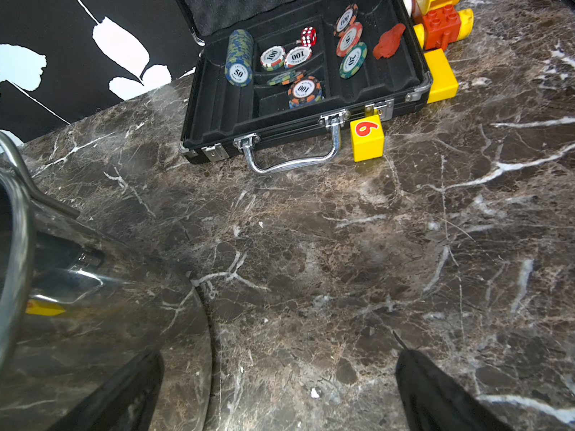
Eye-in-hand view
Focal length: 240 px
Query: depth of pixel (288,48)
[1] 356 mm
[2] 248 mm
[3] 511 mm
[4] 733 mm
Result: 1
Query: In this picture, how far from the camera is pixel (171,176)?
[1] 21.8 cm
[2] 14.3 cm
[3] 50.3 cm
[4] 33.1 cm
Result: 4
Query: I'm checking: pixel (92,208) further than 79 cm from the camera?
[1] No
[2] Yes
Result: 1
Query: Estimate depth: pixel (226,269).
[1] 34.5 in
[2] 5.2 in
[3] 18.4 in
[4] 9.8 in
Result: 4
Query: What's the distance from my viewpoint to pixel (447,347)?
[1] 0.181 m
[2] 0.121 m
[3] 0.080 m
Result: 1
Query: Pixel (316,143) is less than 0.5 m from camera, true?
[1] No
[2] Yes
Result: 2
